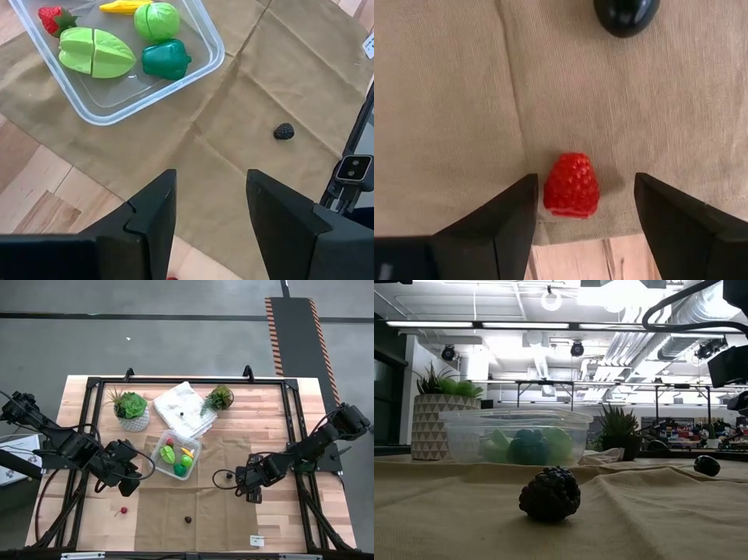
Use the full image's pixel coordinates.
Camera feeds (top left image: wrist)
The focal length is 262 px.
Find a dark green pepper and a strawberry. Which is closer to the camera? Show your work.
Dark green pepper: pixel (165, 58), depth ≈ 29.5 cm
Strawberry: pixel (52, 18), depth ≈ 26.6 cm
Compare the depths: 26.6 < 29.5
Answer: strawberry
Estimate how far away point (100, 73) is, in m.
0.28
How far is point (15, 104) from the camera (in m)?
0.27
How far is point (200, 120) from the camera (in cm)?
33.8
